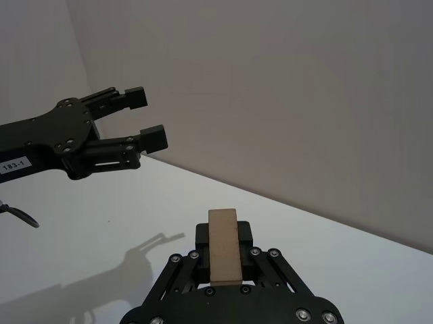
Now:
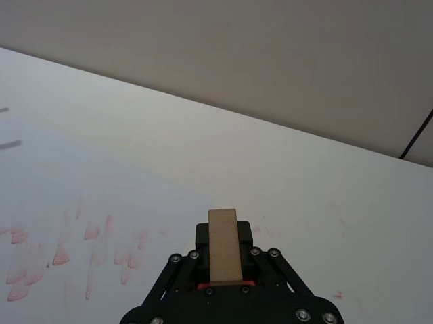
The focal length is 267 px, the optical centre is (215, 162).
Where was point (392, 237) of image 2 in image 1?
out of view
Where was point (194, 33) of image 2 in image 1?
[370, 167]
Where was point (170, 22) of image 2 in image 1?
[341, 156]
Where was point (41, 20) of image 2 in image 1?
[204, 144]
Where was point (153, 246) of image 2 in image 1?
out of view
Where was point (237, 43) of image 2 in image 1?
[431, 182]
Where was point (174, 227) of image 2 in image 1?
out of view
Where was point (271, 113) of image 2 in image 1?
out of view
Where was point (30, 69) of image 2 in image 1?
[189, 184]
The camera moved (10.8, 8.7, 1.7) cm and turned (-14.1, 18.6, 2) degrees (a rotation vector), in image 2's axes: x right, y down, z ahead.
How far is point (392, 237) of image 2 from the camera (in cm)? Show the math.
Same point in image 1: out of view, so can't triangulate
Depth ≈ 25.3 cm
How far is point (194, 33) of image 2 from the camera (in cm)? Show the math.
Same point in image 1: (370, 167)
Lens distortion: small
Corrected for the turn = (370, 167) rotated by (14.1, -18.6, -2) degrees = (271, 100)
Parallax in x = 271 - 194 = 77 px
Pixels from centre = 271 - 215 = 56 px
Depth = (focal length * move right - pixels from centre * move ahead) / parallax = (267 * 10.8 - 56 * 1.7) / 77 = (2883.6 - 95.2) / 77 = 2788.4 / 77 = 36.2 cm
